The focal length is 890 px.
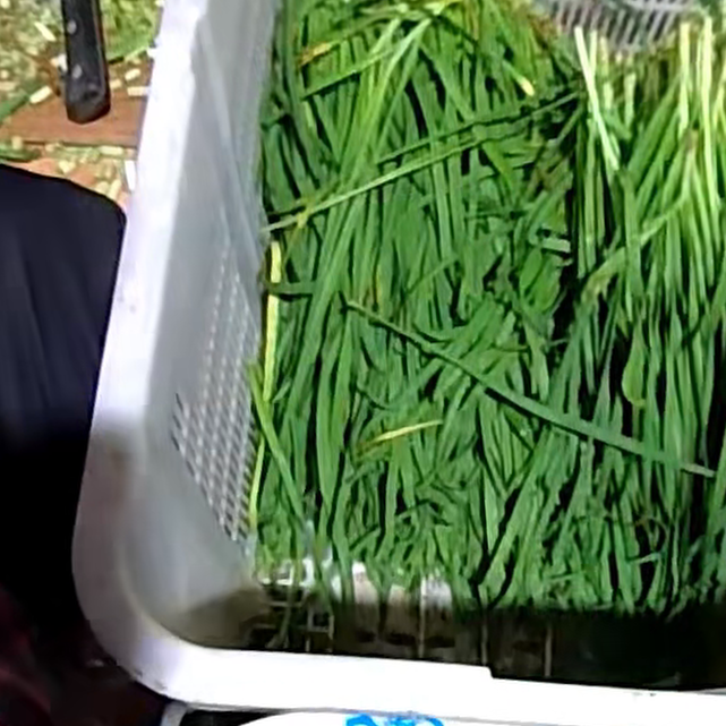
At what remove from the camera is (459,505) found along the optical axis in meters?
0.688

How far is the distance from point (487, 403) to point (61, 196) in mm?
358

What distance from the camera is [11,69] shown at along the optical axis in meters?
0.581

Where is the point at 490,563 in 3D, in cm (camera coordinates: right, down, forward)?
(9.9, 15.8, 67.5)

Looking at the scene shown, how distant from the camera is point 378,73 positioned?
68.9cm

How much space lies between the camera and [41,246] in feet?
1.365

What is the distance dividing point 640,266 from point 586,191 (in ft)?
0.256

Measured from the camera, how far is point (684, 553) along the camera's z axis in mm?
659

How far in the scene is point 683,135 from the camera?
2.139ft

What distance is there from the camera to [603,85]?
70.9 centimetres

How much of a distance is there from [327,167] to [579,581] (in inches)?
14.67

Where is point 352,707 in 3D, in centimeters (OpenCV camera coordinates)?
(-0.4, 14.2, 35.0)

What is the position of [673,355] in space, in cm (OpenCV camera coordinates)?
(22.8, -0.2, 66.1)

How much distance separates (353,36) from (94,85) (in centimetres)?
22.7

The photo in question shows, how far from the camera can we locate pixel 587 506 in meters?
0.681

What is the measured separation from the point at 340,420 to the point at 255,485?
8.8 centimetres

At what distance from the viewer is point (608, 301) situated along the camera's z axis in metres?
0.663
